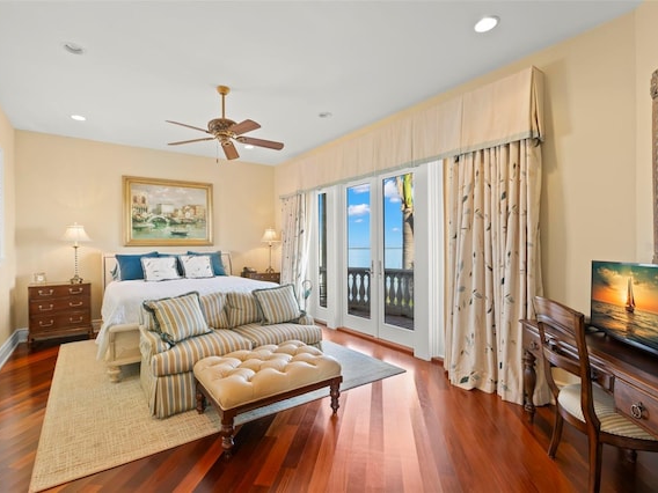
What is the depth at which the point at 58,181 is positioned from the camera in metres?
4.46

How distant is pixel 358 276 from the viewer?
15.9 ft

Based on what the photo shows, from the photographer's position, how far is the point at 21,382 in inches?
115

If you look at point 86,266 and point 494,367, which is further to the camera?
point 86,266

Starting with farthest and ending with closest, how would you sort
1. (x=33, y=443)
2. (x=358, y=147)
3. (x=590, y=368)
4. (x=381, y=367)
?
(x=358, y=147), (x=381, y=367), (x=33, y=443), (x=590, y=368)

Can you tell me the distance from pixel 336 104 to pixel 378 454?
330cm

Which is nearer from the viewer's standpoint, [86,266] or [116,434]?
[116,434]

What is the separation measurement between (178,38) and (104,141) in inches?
127

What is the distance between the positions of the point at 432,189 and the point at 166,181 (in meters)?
4.14

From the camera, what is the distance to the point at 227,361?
7.76 ft

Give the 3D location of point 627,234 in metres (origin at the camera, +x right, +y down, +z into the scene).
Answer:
(2.05, -0.08, 2.33)

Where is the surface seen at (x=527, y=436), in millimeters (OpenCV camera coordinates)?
(1310, 1262, 2213)

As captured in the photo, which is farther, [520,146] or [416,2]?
[520,146]

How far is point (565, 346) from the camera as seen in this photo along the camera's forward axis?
1.88 m

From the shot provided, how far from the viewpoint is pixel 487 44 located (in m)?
2.61

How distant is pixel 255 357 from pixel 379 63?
104 inches

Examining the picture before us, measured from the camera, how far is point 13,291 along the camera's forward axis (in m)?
4.12

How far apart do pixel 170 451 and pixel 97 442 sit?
1.68 ft

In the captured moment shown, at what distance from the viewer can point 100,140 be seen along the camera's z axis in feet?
15.4

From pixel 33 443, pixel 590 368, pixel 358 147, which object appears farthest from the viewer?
pixel 358 147

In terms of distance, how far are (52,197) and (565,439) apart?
6.20m

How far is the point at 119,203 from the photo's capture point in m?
4.91

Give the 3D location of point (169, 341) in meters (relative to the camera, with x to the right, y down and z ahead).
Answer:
(-1.25, 0.75, 2.51)
